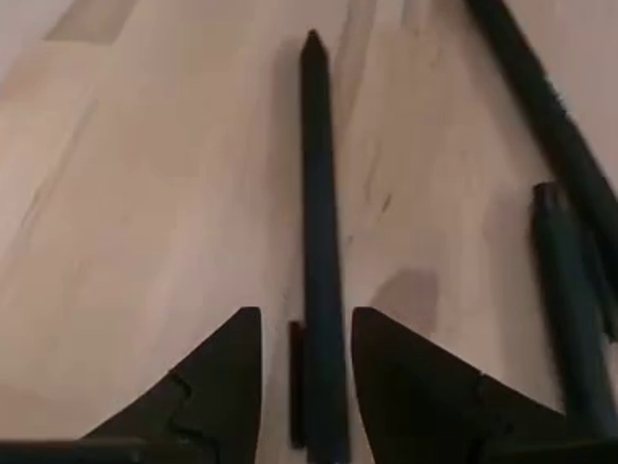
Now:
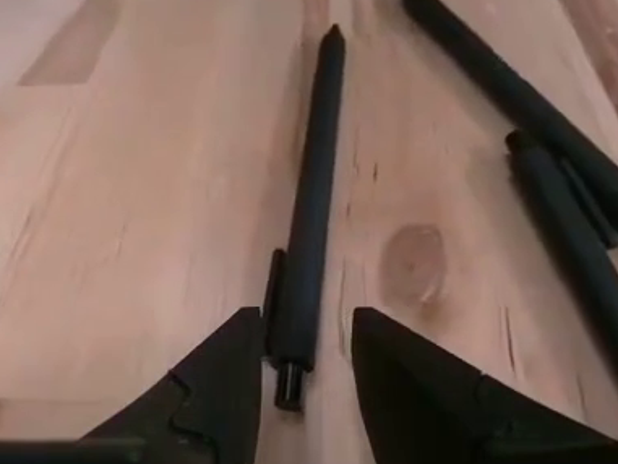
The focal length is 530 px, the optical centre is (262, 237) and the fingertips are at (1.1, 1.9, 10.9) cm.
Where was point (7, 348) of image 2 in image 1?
[1, 330]
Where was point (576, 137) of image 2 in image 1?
[611, 204]
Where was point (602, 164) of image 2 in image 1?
out of view
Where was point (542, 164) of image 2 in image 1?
[564, 227]
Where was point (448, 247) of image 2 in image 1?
[442, 301]
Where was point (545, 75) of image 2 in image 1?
[599, 109]
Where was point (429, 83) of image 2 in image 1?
[470, 100]
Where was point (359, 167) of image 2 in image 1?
[370, 195]
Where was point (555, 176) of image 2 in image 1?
[574, 244]
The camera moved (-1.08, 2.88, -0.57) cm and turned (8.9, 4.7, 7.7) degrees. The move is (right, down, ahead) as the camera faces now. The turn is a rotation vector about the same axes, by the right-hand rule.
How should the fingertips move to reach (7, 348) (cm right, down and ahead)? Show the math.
Match in image 1: (1, 330)
Lens distortion: small
Without the rotation = (1, 330) rotated by (-8.9, -4.7, -7.7) degrees = (-47, 466)
Shift in y = 466 − 348 = 118 px
Pixels from centre = 466 − 237 = 229 px
Depth = (focal length × move down − pixels from centre × move ahead) ÷ shift = (530 × 2.88 − 229 × (-0.57)) ÷ 118 = (1526.4 − (-130.53)) ÷ 118 = 1656.93 ÷ 118 = 14.0 cm
Right of the camera = (x − centre x) × depth ÷ focal length = (7 − 262) × 14.0 ÷ 530 = -6.7 cm
Down from the camera = (y − centre y) × depth ÷ focal length = (348 − 237) × 14.0 ÷ 530 = 2.9 cm
From the fingertips = (right, down, depth) − fingertips = (-6.7, 2.9, 14.0) − (1.1, 1.9, 10.9) = (-7.8, 1.0, 3.1) cm
Is that point where the fingertips would close? no
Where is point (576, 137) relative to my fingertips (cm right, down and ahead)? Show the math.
Match in image 1: (611, 204)
Lens distortion: small
Without the rotation = (611, 204) rotated by (-8.9, -4.7, -7.7) degrees = (549, 245)
Shift in y = 245 − 137 = 108 px
Pixels from centre = 245 − 237 = 8 px
Depth = (focal length × move down − pixels from centre × move ahead) ÷ shift = (530 × 2.88 − 8 × (-0.57)) ÷ 108 = (1526.4 − (-4.56)) ÷ 108 = 1530.96 ÷ 108 = 14.2 cm
Right of the camera = (x − centre x) × depth ÷ focal length = (576 − 262) × 14.2 ÷ 530 = 8.4 cm
Down from the camera = (y − centre y) × depth ÷ focal length = (137 − 237) × 14.2 ÷ 530 = -2.7 cm
From the fingertips = (right, down, depth) − fingertips = (8.4, -2.7, 14.2) − (1.1, 1.9, 10.9) = (7.3, -4.6, 3.3) cm
Is that point where the fingertips would close? no
